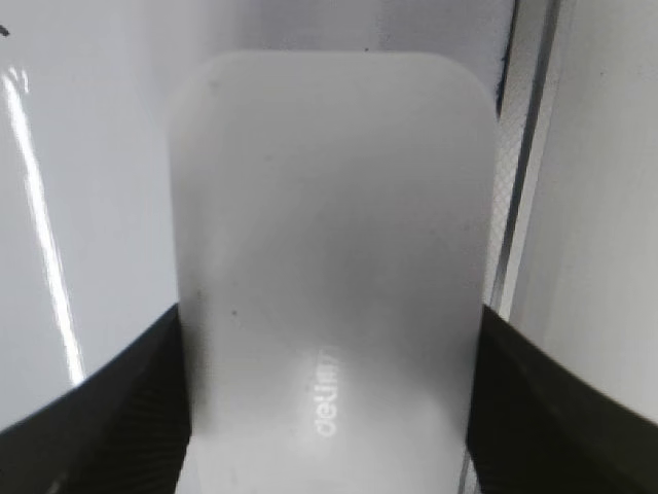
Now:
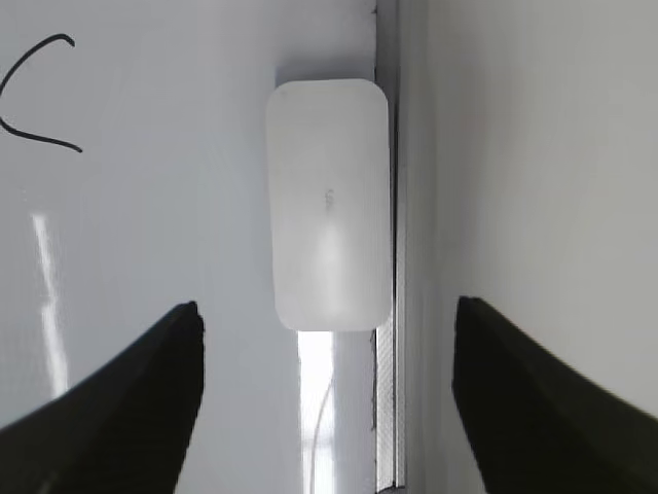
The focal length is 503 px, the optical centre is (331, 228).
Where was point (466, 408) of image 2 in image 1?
on the gripper
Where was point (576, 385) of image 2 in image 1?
on the gripper
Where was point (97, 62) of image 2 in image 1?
out of view
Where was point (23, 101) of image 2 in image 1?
out of view
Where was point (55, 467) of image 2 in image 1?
on the gripper
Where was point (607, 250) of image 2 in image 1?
out of view
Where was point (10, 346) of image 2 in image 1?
out of view
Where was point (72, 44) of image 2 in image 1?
out of view
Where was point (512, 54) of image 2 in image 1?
out of view
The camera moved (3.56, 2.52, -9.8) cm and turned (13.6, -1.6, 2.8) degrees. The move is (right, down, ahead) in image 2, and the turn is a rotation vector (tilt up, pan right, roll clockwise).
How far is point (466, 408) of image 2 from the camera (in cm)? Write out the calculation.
Same point in image 1: it moves with the camera, so can't triangulate
Estimated depth ≈ 11.0 cm
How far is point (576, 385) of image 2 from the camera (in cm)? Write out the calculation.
Same point in image 1: it moves with the camera, so can't triangulate
Estimated depth ≈ 8.1 cm
